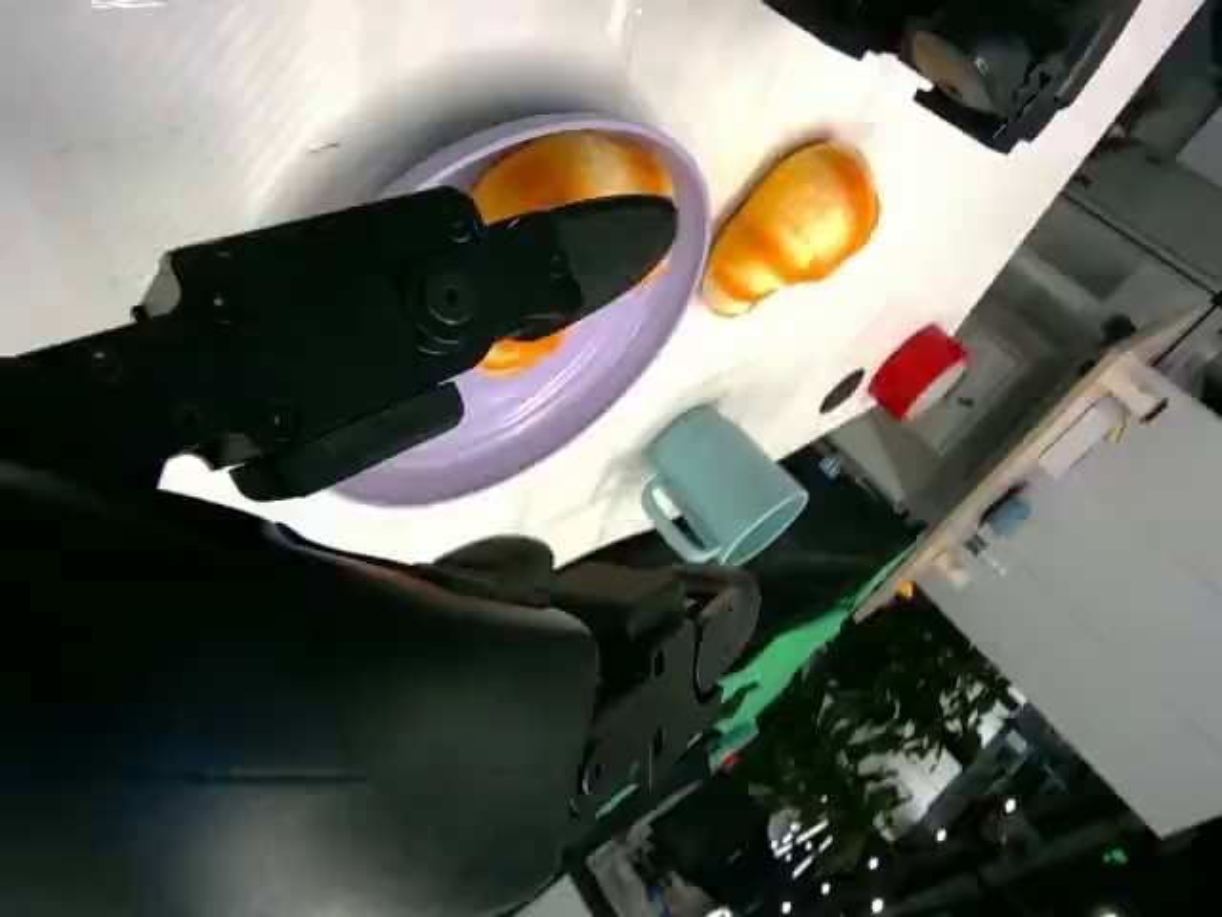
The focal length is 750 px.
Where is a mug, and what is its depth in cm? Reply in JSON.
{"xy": [736, 497], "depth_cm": 51.3}
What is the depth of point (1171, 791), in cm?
207.6
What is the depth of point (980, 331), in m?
1.86
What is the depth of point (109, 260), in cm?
21.0
